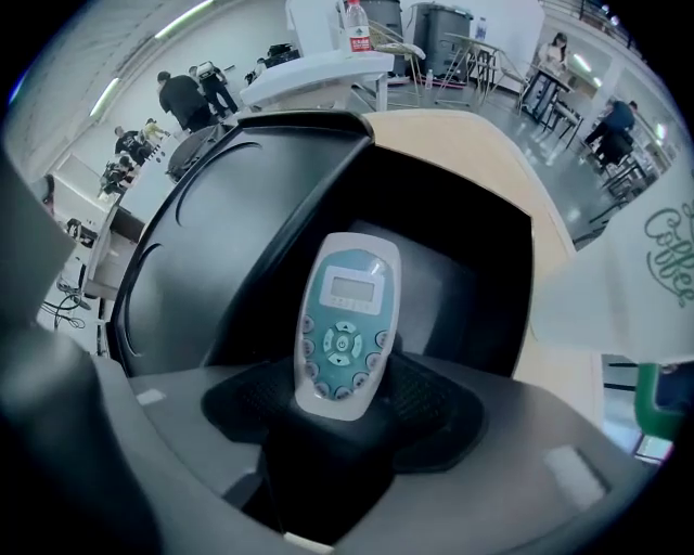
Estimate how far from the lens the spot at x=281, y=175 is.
8.5 cm
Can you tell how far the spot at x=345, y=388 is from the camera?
7.3 cm
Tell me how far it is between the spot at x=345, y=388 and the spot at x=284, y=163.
13.3 cm
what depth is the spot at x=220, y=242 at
7.7 cm
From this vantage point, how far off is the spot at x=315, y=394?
7.4 cm
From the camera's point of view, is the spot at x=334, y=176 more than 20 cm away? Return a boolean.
false
